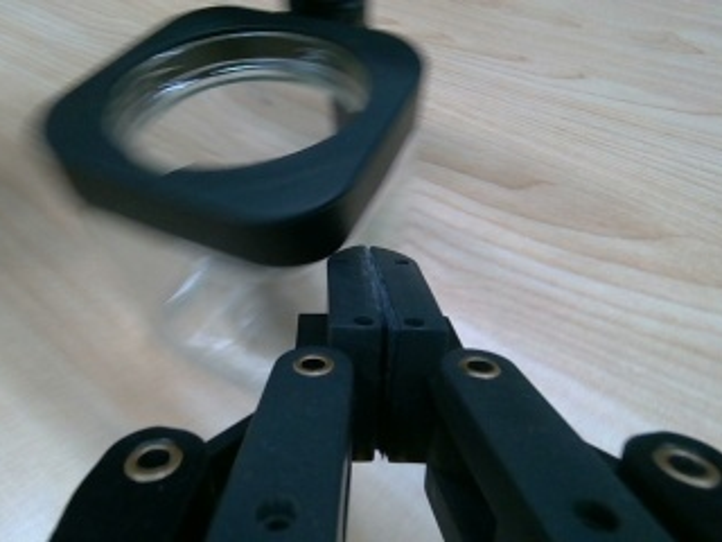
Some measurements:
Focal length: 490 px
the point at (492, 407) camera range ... 2.5 inches
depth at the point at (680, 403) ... 6.0 inches
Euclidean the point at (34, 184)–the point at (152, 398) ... 5.2 inches
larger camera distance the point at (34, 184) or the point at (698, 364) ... the point at (34, 184)
